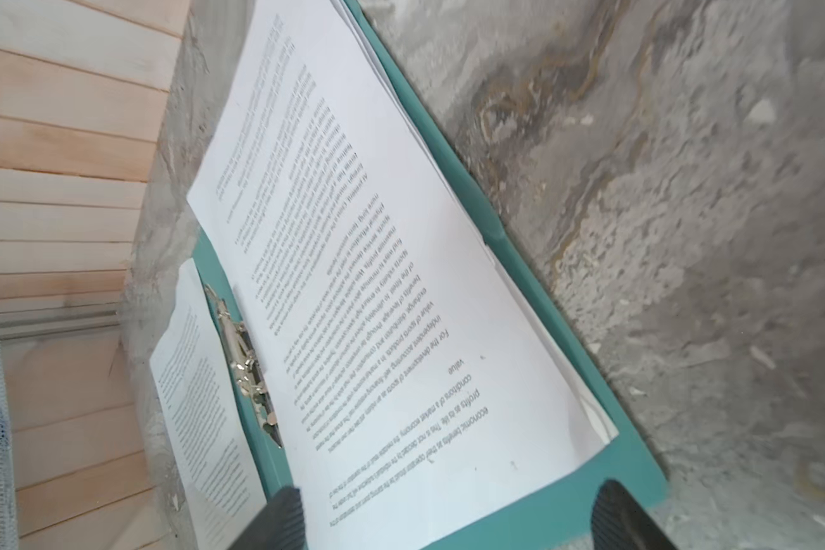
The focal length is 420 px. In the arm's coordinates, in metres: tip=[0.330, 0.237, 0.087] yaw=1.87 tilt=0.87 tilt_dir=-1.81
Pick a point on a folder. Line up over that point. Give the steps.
Folder: pixel (519, 545)
Where the gripper would land: (576, 419)
Offset right in the picture: about -0.023 m
Offset up in the picture: about -0.054 m
Picture right, in the arm's axes = (cos(yaw), sin(yaw)) = (cos(1.87), sin(1.87)) = (-0.295, 0.956)
Picture up, in the arm's axes = (-sin(yaw), cos(yaw)) = (-0.956, -0.295)
Move = offset right * picture right + offset up * picture up = -0.023 * (-0.295, 0.956) + (-0.054) * (-0.956, -0.295) = (0.058, -0.006) m
Goal = tip + move = (0.330, 0.237) + (0.058, -0.006) = (0.388, 0.231) m
Length of the move = sqrt(0.058^2 + (-0.006)^2) = 0.058 m
Lined up already (within 0.02 m)? 0.058 >= 0.02, so no
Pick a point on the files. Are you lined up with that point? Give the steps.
Files: pixel (387, 288)
Where the gripper would land: (576, 419)
Offset right in the picture: about -0.098 m
Offset up in the picture: about 0.033 m
Picture right, in the arm's axes = (cos(yaw), sin(yaw)) = (cos(1.87), sin(1.87)) = (-0.295, 0.956)
Picture up, in the arm's axes = (-sin(yaw), cos(yaw)) = (-0.956, -0.295)
Move = offset right * picture right + offset up * picture up = -0.098 * (-0.295, 0.956) + 0.033 * (-0.956, -0.295) = (-0.003, -0.103) m
Goal = tip + move = (0.330, 0.237) + (-0.003, -0.103) = (0.327, 0.134) m
Length of the move = sqrt((-0.003)^2 + (-0.103)^2) = 0.103 m
Lined up (within 0.02 m)? 0.103 >= 0.02, so no
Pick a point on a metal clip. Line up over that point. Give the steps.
Metal clip: pixel (248, 364)
Where the gripper would land: (576, 419)
Offset right in the picture: about -0.263 m
Offset up in the picture: about -0.034 m, ignoring height (the point only appears above the landing spot because of the viewpoint)
Picture right, in the arm's axes = (cos(yaw), sin(yaw)) = (cos(1.87), sin(1.87)) = (-0.295, 0.956)
Picture up, in the arm's axes = (-sin(yaw), cos(yaw)) = (-0.956, -0.295)
Move = offset right * picture right + offset up * picture up = -0.263 * (-0.295, 0.956) + (-0.034) * (-0.956, -0.295) = (0.110, -0.241) m
Goal = tip + move = (0.330, 0.237) + (0.110, -0.241) = (0.440, -0.004) m
Length of the move = sqrt(0.110^2 + (-0.241)^2) = 0.265 m
Lined up already (within 0.02 m)? 0.265 >= 0.02, so no
